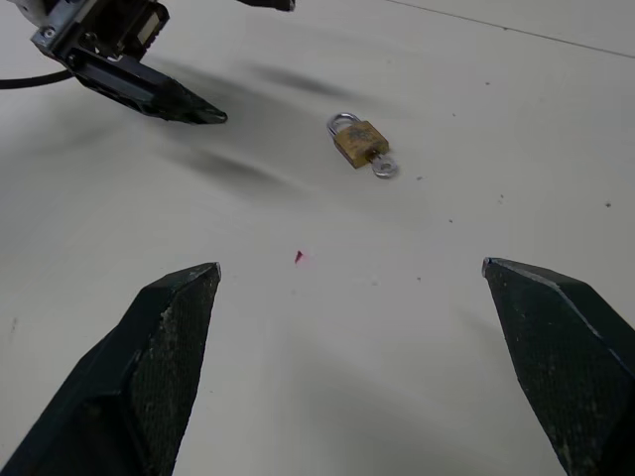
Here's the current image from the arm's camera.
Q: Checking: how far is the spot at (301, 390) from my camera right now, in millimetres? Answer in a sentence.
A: Measured from the camera, the spot at (301, 390) is 131 millimetres away.
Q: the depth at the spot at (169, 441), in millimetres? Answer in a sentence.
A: The spot at (169, 441) lies at roughly 69 millimetres from the camera.
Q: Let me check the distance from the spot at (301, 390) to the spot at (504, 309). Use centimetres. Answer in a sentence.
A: The 3D distance between the spot at (301, 390) and the spot at (504, 309) comes to 7.1 centimetres.
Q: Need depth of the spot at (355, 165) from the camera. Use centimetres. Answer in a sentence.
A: Looking through the camera, the spot at (355, 165) is about 21.9 centimetres away.
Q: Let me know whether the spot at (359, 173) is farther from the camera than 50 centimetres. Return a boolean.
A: false
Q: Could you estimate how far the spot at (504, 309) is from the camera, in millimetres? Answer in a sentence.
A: The spot at (504, 309) has a depth from the camera of 92 millimetres.
